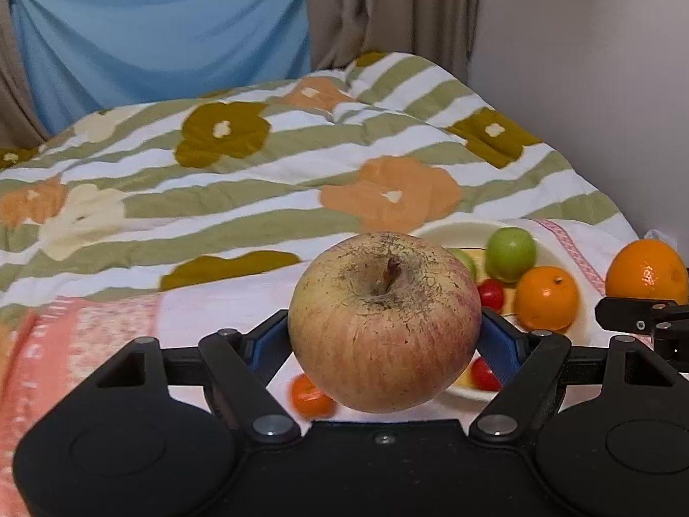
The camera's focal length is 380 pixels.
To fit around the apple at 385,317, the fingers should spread 63 millimeters.
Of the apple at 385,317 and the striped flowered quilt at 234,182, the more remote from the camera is the striped flowered quilt.
